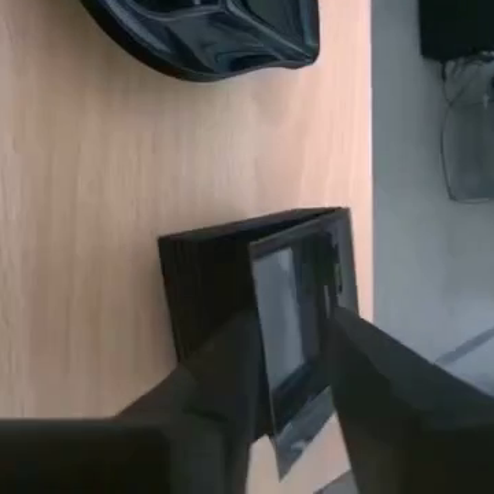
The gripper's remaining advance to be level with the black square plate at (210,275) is 2.0 cm.
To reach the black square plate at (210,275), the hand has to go left.
